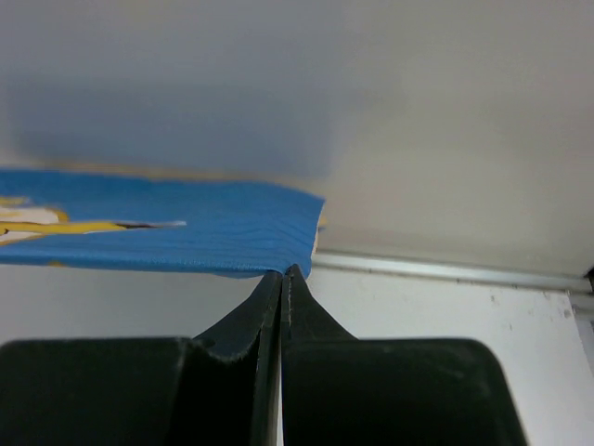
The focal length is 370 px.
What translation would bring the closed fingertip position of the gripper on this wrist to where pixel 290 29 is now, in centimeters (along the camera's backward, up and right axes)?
(-17.0, 19.1, -0.2)

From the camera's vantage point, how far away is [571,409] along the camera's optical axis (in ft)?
1.49

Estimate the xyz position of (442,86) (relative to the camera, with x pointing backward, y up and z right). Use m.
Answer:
(-0.347, 0.132, 0.137)

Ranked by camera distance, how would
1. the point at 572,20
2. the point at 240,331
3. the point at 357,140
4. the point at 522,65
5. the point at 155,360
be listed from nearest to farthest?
the point at 155,360, the point at 240,331, the point at 572,20, the point at 522,65, the point at 357,140

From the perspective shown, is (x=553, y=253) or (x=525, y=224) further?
(x=553, y=253)

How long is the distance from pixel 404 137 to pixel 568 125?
161 mm

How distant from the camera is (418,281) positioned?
56.1cm

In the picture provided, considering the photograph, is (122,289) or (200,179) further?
(122,289)

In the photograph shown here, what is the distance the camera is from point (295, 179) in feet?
1.55

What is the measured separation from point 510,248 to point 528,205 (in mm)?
99

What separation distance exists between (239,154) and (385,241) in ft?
0.84

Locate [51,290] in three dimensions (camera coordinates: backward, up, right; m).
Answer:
(-0.554, -0.098, -0.378)

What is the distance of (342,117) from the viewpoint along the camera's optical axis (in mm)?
388

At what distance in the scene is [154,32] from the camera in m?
0.34

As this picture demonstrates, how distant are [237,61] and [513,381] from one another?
512 millimetres

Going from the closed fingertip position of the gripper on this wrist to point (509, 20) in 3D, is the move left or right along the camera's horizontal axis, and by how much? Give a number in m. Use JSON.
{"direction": "right", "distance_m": 0.176}

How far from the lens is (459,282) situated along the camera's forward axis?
1.842 feet

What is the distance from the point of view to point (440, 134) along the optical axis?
1.283 ft

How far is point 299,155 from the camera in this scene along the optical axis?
0.44m

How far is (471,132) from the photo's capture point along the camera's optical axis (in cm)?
38.4

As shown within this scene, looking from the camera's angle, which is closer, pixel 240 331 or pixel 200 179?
pixel 240 331

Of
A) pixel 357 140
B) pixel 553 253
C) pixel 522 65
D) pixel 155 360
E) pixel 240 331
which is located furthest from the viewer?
pixel 553 253

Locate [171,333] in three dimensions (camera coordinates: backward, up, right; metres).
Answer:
(-0.515, -0.151, -0.180)

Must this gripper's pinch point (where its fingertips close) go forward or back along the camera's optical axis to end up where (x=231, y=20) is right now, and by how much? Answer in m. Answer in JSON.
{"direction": "forward", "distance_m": 0.170}

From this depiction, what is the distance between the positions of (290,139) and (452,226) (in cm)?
26.3

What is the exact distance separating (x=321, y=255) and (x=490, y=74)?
1.132 feet

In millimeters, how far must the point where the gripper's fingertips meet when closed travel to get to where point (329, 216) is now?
381
